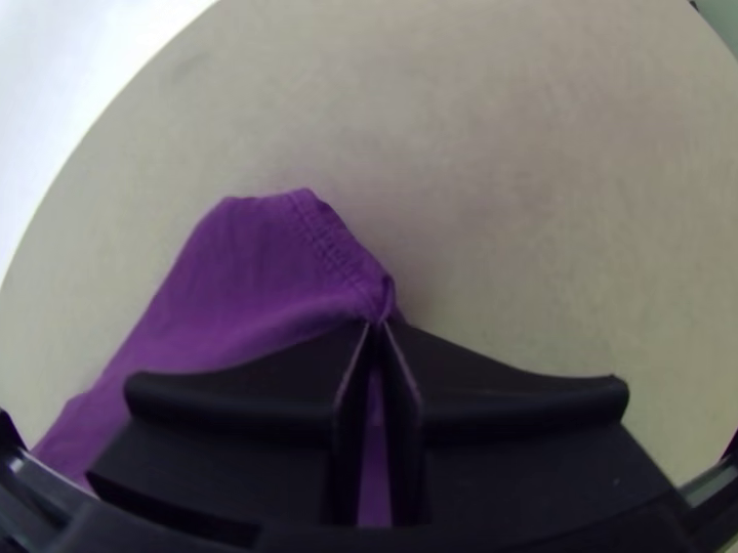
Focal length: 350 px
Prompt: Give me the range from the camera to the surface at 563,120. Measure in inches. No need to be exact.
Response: 5

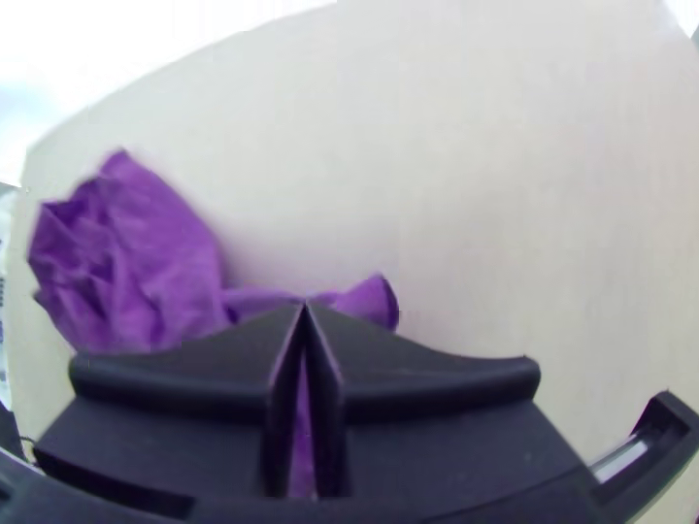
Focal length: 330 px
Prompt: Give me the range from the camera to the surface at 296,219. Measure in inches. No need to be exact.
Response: 10

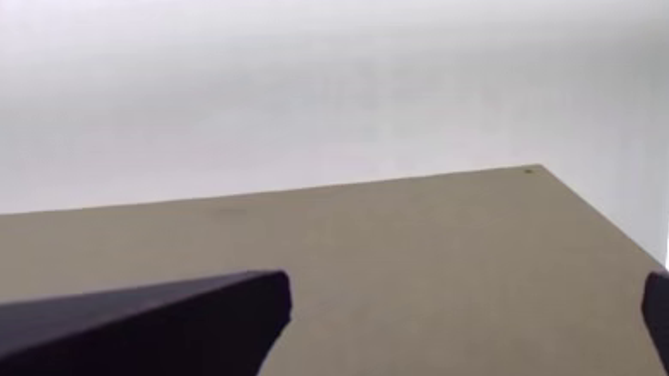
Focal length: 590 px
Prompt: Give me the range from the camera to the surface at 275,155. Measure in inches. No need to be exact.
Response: 25

